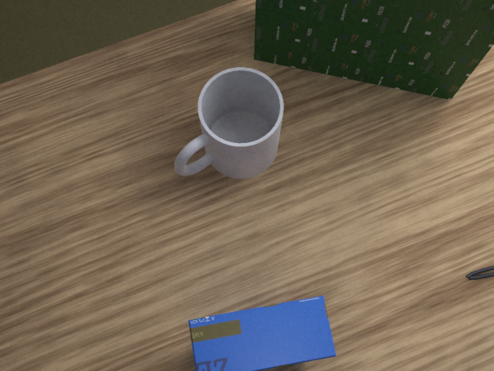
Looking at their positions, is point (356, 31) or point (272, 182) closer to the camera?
point (356, 31)

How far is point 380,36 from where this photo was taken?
0.538 m

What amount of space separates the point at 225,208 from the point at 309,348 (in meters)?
0.229

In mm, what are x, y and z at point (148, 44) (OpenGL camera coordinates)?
(-103, 147, -636)

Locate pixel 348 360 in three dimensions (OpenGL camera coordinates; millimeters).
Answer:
(91, -157, -547)

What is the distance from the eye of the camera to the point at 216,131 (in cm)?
60.4

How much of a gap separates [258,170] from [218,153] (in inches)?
2.18

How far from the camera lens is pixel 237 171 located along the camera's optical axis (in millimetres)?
574

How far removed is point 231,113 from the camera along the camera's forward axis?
0.610 m

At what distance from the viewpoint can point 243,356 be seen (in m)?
0.379

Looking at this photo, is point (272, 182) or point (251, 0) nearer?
point (272, 182)

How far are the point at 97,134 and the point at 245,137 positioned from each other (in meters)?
0.147

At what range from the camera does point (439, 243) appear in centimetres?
57.8

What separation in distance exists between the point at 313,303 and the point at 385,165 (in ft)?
0.820

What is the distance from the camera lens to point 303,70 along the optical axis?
628 mm

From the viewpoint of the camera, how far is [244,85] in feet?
1.819

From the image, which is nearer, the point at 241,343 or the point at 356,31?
the point at 241,343

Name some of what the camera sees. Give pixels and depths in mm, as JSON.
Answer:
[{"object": "box", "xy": [262, 337], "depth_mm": 382}]
